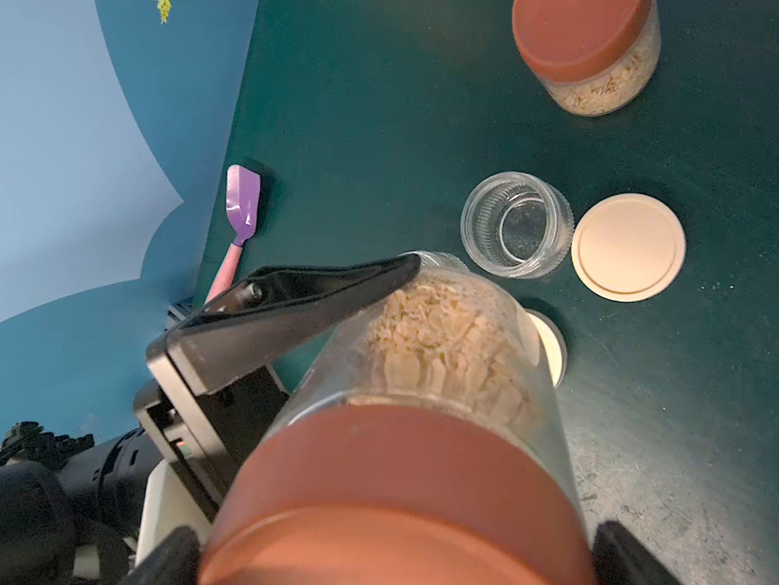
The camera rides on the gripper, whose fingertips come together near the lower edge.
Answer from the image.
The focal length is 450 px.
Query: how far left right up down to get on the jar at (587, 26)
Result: right by 12.4 centimetres; up by 10.4 centimetres
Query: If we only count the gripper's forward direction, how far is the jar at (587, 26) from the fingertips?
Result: about 25.6 centimetres
